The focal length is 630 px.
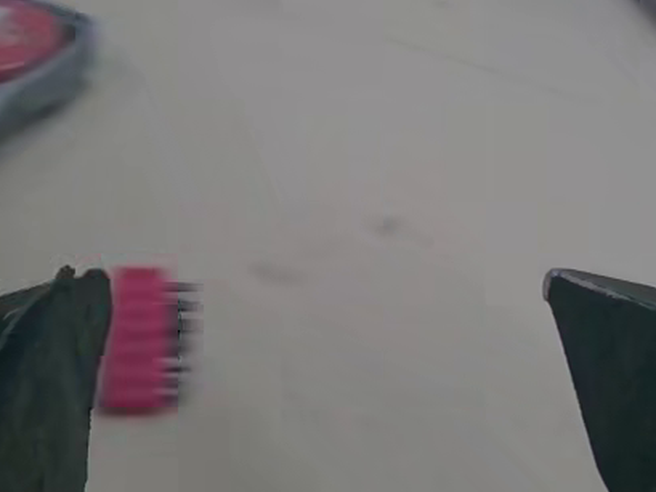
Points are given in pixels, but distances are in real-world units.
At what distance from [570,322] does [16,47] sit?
213mm

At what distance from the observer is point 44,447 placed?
67mm

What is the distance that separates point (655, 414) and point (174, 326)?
116 millimetres

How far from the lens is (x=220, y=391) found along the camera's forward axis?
150mm

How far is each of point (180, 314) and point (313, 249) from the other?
4.8 centimetres

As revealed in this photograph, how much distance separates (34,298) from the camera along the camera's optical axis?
0.247 feet

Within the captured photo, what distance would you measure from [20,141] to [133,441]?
4.75 inches

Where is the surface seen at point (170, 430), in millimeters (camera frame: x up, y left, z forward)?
(-42, 36, 140)

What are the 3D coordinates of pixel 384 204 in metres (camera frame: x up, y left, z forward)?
(0.014, -0.018, 0.215)

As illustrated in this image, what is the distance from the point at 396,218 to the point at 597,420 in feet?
0.42

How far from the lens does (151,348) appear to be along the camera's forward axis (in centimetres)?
15.5

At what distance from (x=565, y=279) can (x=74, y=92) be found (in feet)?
0.65

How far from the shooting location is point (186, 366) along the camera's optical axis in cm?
15.3

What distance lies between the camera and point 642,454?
0.08 m

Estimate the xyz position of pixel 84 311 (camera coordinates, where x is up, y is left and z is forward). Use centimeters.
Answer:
(-1.0, 3.5, 9.0)

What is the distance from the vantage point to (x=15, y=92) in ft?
0.70

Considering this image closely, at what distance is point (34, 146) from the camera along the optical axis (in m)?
0.21

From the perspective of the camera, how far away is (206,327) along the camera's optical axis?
0.532 ft
